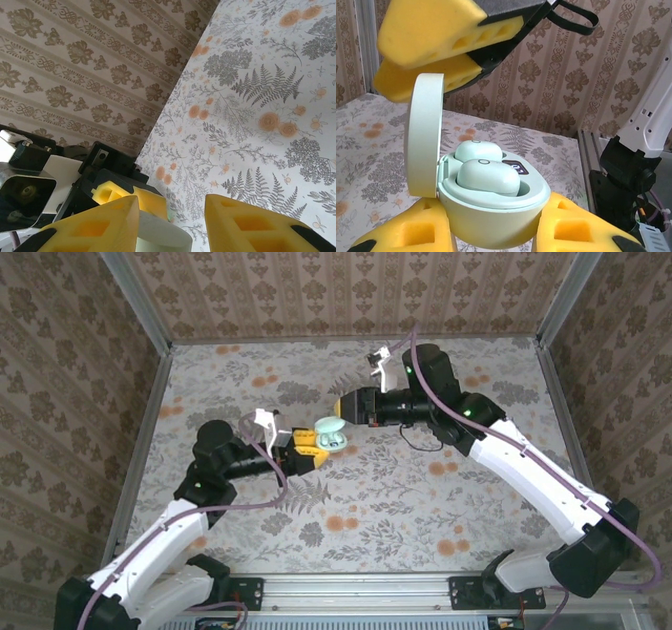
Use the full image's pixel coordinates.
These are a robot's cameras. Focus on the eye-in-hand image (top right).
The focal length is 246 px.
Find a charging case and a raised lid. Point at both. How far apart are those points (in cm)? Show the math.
Charging case: pixel (493, 220), depth ≈ 7.0 cm
Raised lid: pixel (424, 136), depth ≈ 6.7 cm
Gap across the image ≈ 3.1 cm
Depth gap = 7.0 - 6.7 = 0.3 cm
Distance = √(gap across the image² + depth gap²) = √(3.1² + 0.3²) = 3.1 cm
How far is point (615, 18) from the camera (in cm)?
62.7
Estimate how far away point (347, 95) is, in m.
0.796
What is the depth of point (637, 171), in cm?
40.6
